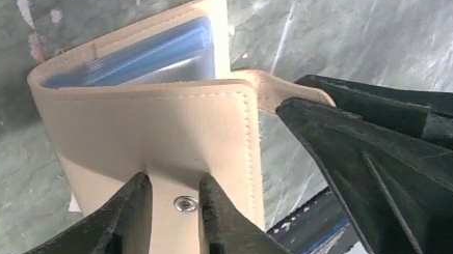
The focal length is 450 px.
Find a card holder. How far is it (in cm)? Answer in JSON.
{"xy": [174, 130], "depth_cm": 13.8}
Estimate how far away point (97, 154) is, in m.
0.152
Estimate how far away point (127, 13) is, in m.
0.160
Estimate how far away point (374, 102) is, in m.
0.173
